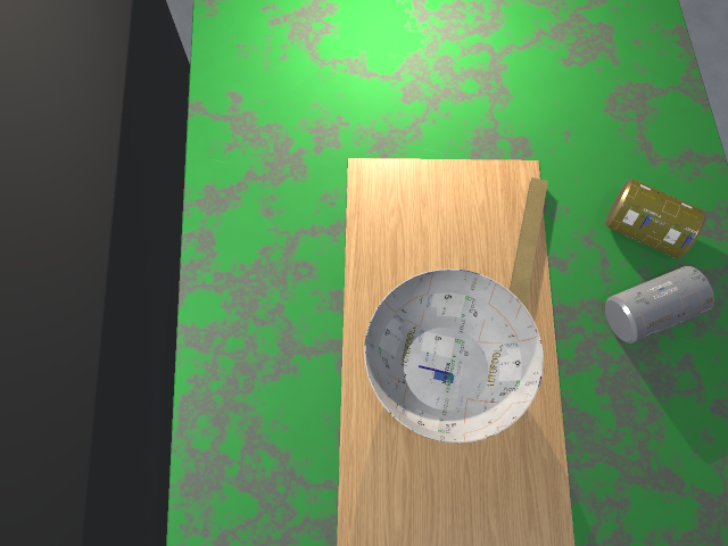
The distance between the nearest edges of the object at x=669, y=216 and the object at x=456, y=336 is 20.0 cm.
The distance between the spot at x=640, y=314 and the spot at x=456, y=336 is 23.4 cm.
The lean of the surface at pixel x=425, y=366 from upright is 90 degrees.
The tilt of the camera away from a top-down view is 22 degrees.
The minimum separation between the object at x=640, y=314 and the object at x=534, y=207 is 10.2 cm.
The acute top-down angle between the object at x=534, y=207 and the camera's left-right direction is 75 degrees.
